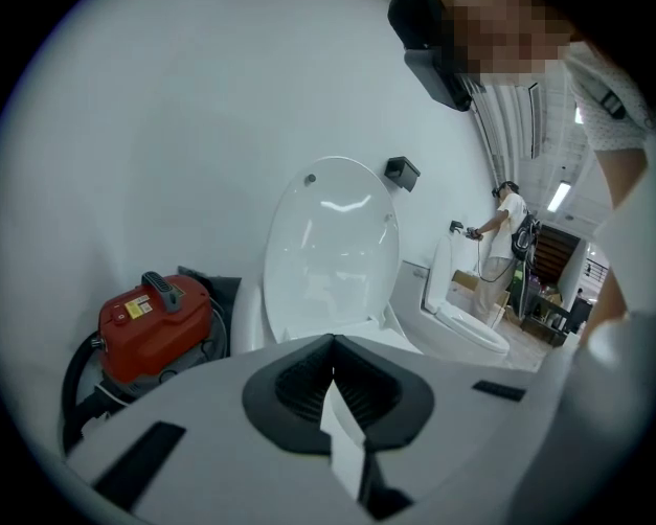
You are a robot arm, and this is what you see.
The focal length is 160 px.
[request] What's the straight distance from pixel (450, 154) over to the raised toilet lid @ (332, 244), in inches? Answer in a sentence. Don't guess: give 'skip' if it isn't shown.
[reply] They're about 62.6in apart.
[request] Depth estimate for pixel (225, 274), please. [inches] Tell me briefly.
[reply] Approximately 21.5in.
